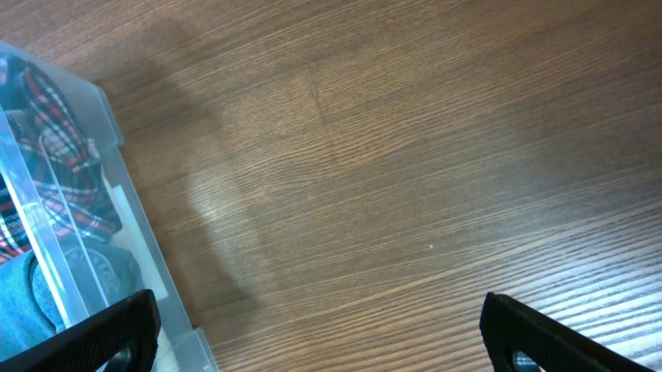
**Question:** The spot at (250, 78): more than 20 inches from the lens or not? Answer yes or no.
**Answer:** no

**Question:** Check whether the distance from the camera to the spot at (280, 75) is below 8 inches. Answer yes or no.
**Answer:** no

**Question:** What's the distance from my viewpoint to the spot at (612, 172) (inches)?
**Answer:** 11.3

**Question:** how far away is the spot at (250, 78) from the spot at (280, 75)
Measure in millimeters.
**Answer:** 30

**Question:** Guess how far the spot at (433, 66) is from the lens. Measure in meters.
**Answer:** 0.303

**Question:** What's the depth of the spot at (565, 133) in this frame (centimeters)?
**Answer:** 29.1

